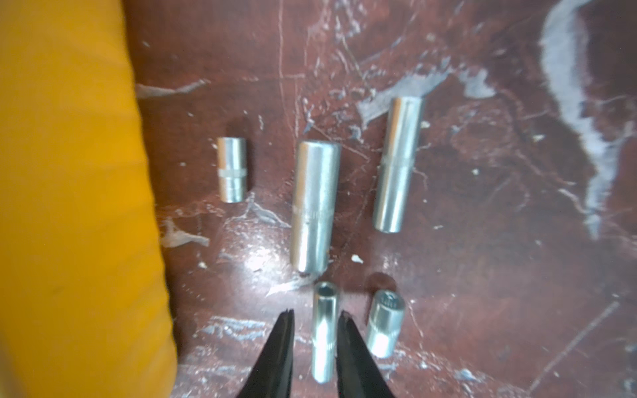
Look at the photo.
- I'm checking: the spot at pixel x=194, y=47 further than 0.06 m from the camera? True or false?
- True
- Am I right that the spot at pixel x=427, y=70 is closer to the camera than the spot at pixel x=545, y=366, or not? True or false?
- True
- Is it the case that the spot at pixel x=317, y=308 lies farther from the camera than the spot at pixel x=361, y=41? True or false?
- True
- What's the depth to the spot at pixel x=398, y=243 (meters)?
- About 0.102 m from the camera.
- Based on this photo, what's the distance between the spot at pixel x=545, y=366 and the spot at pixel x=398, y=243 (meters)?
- Close to 0.101 m.
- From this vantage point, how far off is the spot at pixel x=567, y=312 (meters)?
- That's 0.105 m.
